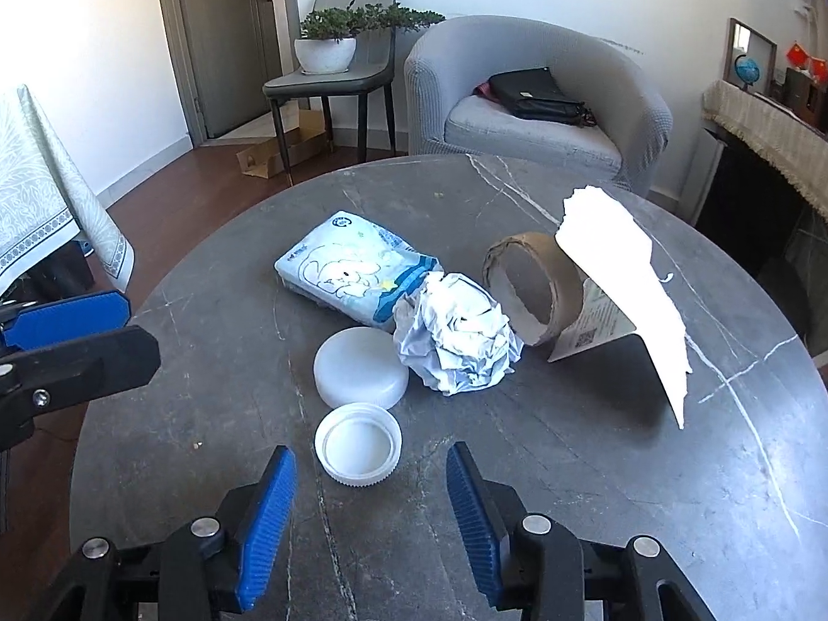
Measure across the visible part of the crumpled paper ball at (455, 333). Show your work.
Real size ≈ 4.2 cm
Endpoints: (416, 374), (492, 297)
Size in the image = sqrt((492 - 416)^2 + (374 - 297)^2) = 108 px
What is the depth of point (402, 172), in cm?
29.3
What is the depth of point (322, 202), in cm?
26.6
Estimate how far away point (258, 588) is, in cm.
7.1
